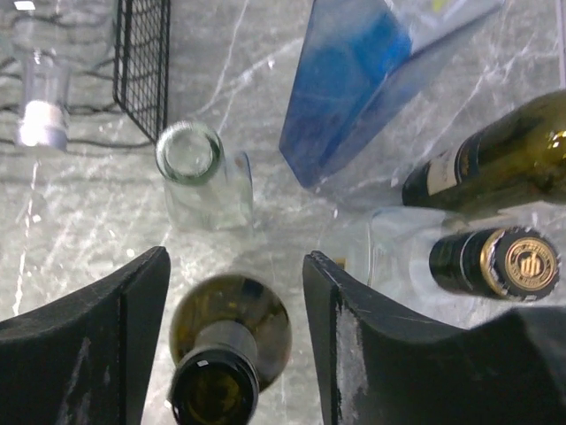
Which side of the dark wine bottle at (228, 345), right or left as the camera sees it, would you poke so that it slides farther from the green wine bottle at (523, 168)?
right
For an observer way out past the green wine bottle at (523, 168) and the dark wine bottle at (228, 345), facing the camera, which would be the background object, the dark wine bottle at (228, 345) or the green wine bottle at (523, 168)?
the dark wine bottle
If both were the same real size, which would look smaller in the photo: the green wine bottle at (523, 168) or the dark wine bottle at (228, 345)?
the green wine bottle
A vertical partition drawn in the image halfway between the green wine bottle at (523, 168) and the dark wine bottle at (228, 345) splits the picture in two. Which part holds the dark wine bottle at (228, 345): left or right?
left
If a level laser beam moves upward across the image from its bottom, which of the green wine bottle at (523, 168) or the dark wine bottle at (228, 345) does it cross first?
the dark wine bottle
